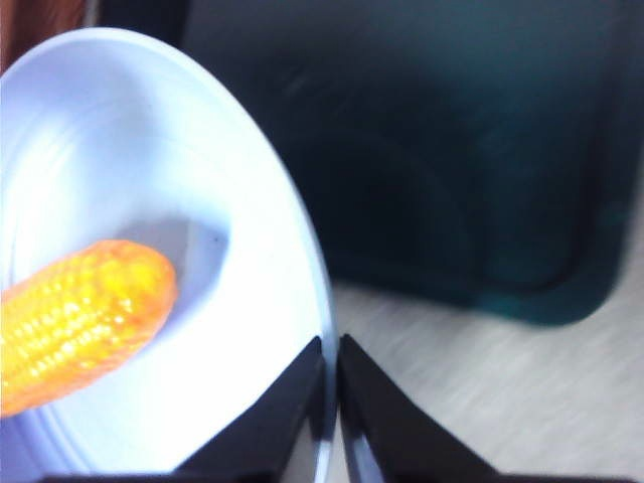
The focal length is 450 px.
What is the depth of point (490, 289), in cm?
16.3
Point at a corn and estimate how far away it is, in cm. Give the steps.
Location: (81, 313)
Opposite edges: (45, 267), (106, 373)
Size in the image = sqrt((106 - 45)^2 + (373 - 267)^2) = 122 px
Physical size: about 4.3 cm
Distance from the camera = focal length * physical size / size in the image = 450 * 4.3 / 122 = 15.9 cm
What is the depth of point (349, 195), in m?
0.191
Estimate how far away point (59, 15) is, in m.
0.247
